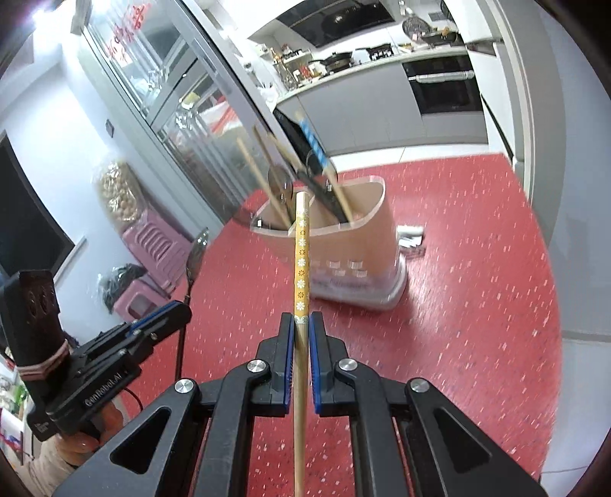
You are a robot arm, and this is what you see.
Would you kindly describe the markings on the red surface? The red surface is scattered with small white flecks.
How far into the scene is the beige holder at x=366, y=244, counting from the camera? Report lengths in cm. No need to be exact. ~20 cm
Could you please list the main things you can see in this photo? I can see a gripper holding a thin stick, a utensil holder on a red surface, another black gripper device held by a hand, stacked pink plastic furniture, and a kitchen with an oven.
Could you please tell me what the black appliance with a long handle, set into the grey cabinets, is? A built-in oven
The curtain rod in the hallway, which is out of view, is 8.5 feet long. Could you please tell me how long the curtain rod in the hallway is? The curtain rod in the hallway is 8.5 feet long.
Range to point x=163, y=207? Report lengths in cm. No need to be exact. ~139 cm
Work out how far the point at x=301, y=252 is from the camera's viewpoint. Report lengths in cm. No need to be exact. ~14 cm
